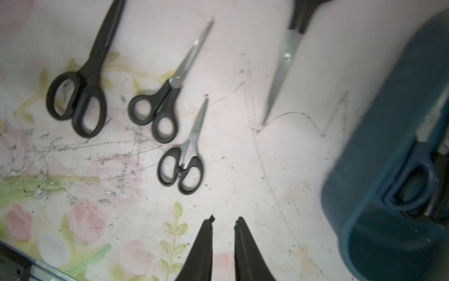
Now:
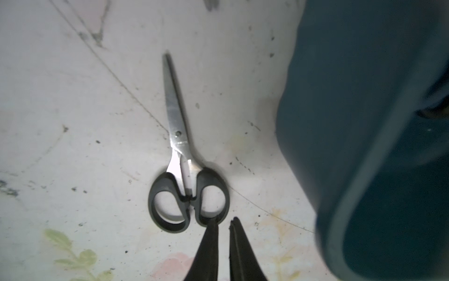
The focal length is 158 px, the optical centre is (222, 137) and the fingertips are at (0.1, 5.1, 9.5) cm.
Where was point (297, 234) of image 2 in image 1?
[315, 274]
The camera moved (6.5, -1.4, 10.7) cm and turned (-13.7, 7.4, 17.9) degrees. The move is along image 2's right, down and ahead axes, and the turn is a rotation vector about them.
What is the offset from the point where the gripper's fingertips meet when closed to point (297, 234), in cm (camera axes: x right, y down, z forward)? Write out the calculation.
Match in image 1: (315, 274)
Lens distortion: small, but non-square pixels can throw off triangulation
Depth ≈ 15.8 cm
Right of the camera ≈ 7.6 cm
Down from the camera ≈ 9.1 cm
From the fingertips = (right, down, depth) - fingertips = (7.6, 9.1, 15.8) - (0.1, 5.1, 9.5) = (7.5, 4.0, 6.3) cm
Between the fingers? no
